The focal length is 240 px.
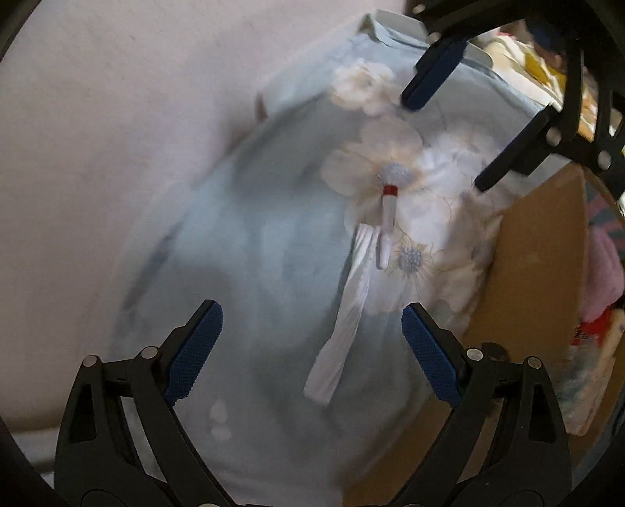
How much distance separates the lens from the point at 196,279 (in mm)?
165

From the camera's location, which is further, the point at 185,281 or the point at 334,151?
the point at 334,151

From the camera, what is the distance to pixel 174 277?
0.528 ft

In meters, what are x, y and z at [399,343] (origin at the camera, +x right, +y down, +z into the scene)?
(0.074, 0.072, 0.181)

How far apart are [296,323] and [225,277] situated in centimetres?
6.3

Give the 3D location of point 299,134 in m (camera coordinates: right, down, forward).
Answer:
(-0.012, -0.128, 0.226)

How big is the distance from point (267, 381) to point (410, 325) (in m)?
0.11

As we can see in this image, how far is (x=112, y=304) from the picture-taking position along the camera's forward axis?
0.459 feet

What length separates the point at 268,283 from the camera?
17.8cm

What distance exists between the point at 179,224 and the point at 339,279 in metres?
0.14

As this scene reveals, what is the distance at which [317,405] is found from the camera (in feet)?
0.52

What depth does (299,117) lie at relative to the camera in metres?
0.23

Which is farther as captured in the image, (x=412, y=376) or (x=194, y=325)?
(x=412, y=376)

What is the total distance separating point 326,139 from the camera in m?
0.23

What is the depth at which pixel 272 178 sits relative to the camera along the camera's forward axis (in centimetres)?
20.4

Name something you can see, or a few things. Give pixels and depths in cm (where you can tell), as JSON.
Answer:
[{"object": "flowered bed sheet", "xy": [254, 254], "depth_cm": 18.2}, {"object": "cardboard box", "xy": [539, 254]}, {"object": "white folded cloth", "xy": [344, 312], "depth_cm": 18.5}, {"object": "little red-banded tube", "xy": [389, 218], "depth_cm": 20.8}]

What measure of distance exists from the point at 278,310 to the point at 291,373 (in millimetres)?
49

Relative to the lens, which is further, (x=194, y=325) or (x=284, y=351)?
(x=284, y=351)
